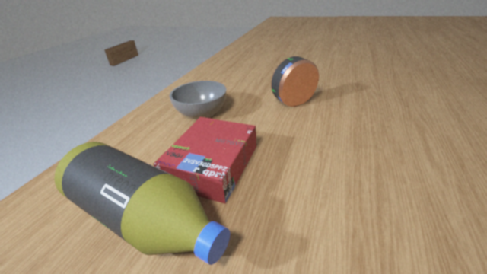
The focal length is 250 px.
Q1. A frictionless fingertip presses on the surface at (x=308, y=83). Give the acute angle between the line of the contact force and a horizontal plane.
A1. 0°

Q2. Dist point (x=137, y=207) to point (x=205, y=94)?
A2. 0.316 m

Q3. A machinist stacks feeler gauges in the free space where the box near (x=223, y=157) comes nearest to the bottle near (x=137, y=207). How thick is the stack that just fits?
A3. 0.008 m

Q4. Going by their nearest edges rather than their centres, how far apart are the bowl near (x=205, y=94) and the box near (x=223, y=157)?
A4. 0.036 m

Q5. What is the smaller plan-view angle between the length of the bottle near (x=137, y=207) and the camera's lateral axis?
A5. 32°

